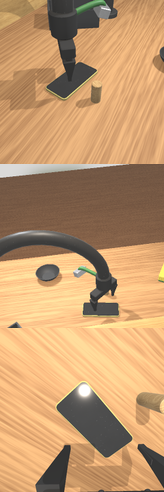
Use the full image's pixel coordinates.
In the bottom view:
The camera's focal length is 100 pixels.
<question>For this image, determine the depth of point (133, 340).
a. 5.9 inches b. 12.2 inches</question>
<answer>a.</answer>
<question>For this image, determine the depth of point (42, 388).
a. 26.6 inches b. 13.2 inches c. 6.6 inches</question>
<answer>c.</answer>
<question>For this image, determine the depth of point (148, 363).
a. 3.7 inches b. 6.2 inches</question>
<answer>b.</answer>
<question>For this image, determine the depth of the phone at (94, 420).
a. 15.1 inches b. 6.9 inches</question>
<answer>b.</answer>
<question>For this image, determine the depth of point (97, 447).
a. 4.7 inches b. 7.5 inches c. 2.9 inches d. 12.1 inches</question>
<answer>b.</answer>
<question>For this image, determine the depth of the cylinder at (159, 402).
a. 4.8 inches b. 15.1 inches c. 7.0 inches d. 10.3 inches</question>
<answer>a.</answer>
